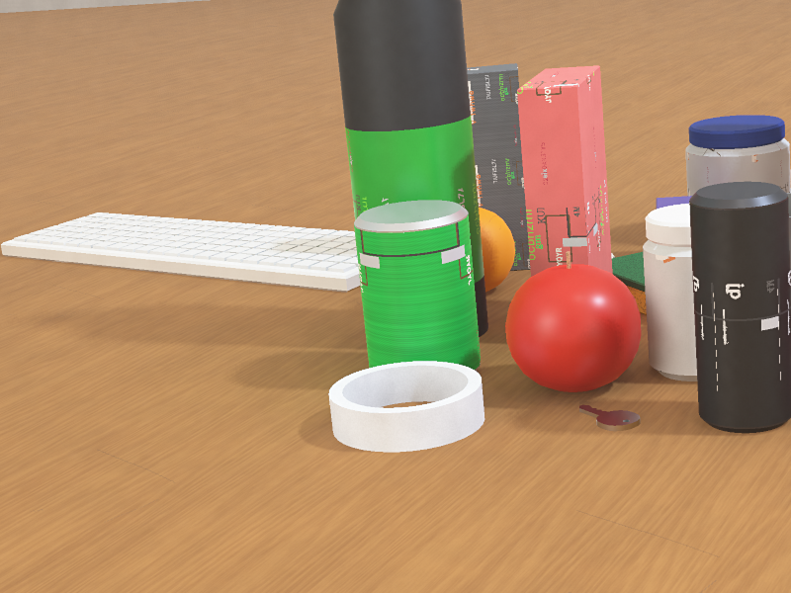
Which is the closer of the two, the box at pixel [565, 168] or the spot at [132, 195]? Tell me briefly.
Closer: the box at pixel [565, 168]
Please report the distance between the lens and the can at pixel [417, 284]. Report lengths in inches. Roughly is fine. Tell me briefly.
It's about 37 in away.
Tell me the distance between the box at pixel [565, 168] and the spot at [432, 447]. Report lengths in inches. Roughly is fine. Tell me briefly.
About 9 in apart.
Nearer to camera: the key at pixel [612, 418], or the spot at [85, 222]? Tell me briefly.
the key at pixel [612, 418]
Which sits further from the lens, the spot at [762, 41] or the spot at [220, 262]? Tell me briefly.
the spot at [762, 41]
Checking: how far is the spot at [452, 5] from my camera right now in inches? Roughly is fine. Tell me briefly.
The spot at [452, 5] sits about 39 in away.
